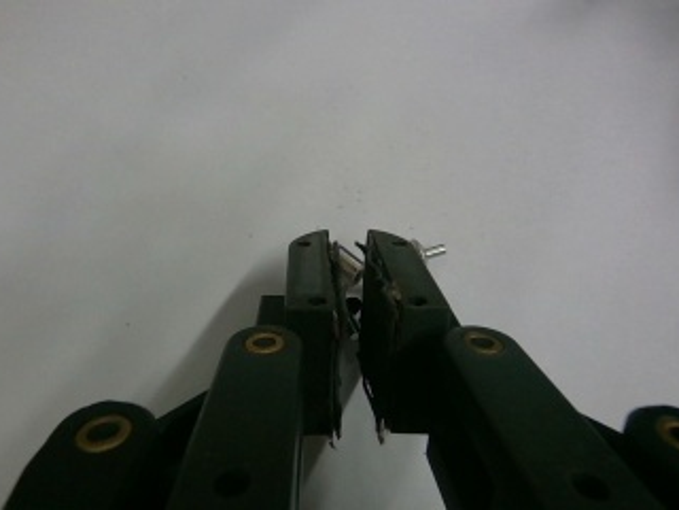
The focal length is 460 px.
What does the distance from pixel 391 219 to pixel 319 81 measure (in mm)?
54

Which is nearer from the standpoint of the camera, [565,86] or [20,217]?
[20,217]

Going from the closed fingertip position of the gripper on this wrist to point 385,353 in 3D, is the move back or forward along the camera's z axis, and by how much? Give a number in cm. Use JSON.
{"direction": "back", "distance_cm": 3.6}

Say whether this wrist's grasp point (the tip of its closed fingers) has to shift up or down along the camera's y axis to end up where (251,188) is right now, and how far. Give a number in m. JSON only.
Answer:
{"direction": "up", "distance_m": 0.026}

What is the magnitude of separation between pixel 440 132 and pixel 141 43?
0.322 feet

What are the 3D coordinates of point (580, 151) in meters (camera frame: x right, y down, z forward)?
(0.083, -0.035, 0.165)

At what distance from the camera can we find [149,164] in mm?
118

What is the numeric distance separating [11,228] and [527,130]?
0.518ft

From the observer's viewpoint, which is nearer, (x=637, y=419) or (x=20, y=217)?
(x=637, y=419)

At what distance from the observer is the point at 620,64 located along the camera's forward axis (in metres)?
0.197

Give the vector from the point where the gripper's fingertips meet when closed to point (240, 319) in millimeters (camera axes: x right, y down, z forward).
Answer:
(-24, 7, -8)

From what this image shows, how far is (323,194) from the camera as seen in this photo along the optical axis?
128 mm

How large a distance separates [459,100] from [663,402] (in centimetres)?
10.7

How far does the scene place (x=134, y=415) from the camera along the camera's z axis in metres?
0.057

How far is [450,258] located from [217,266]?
0.063 m

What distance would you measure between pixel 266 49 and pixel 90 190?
0.075 metres

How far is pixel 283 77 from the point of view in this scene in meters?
0.146

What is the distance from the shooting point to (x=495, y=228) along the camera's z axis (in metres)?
0.139

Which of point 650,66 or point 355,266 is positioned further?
point 650,66

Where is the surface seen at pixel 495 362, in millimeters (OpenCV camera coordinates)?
(22, 15, 68)

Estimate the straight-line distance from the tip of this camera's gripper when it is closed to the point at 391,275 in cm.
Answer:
3.4

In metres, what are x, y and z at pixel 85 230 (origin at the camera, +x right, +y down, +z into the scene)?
(-0.061, -0.006, 0.105)

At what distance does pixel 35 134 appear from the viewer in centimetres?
11.3

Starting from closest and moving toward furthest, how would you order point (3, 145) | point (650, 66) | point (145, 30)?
point (3, 145) → point (145, 30) → point (650, 66)

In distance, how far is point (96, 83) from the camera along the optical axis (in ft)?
0.413

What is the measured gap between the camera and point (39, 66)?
0.123 meters

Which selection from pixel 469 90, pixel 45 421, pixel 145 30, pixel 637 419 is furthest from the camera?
pixel 469 90
